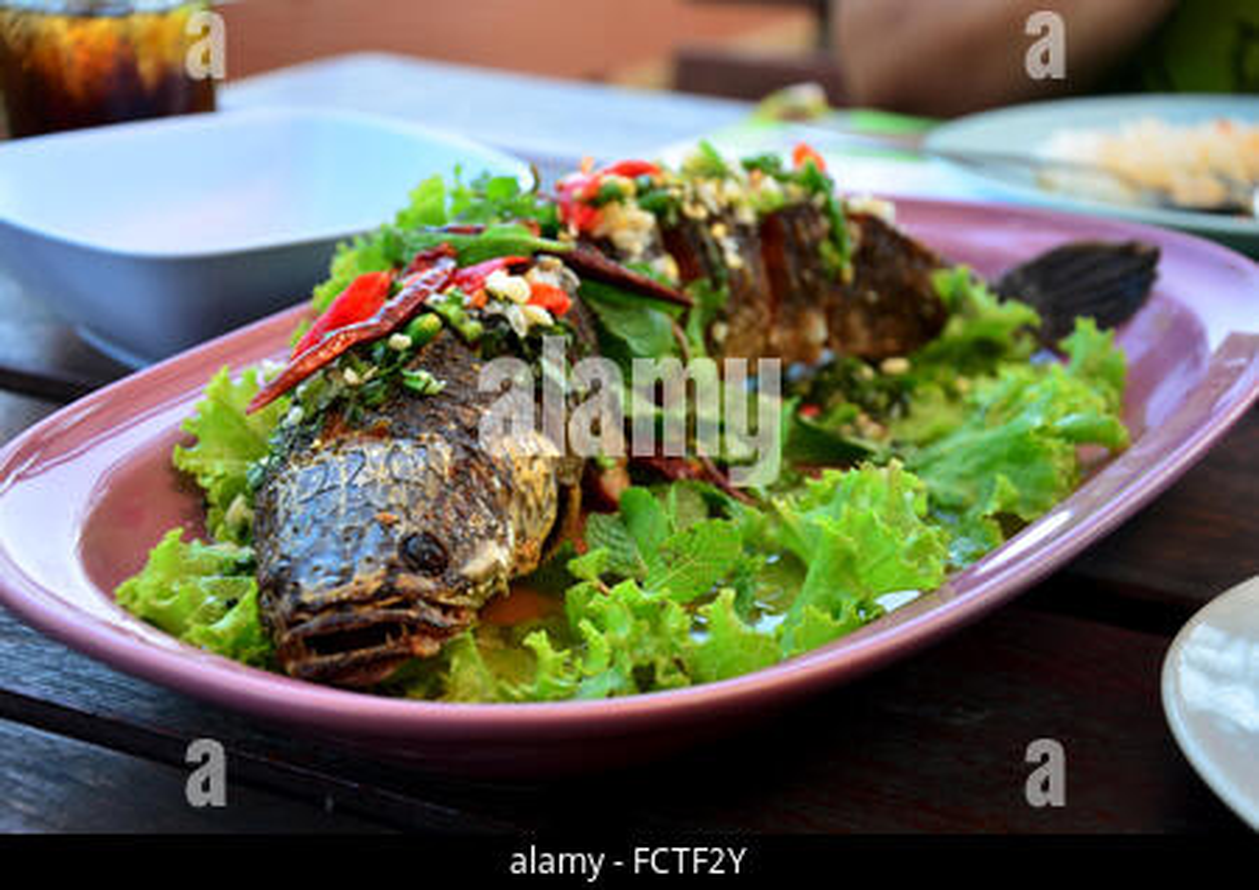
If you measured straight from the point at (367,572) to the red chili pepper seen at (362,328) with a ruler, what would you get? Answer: Approx. 8.0 cm
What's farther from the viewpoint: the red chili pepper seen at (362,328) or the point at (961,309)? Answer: The point at (961,309)
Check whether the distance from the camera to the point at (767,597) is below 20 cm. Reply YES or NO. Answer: NO
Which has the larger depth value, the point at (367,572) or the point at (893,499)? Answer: The point at (893,499)
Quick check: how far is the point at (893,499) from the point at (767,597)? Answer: Approx. 3.9 cm
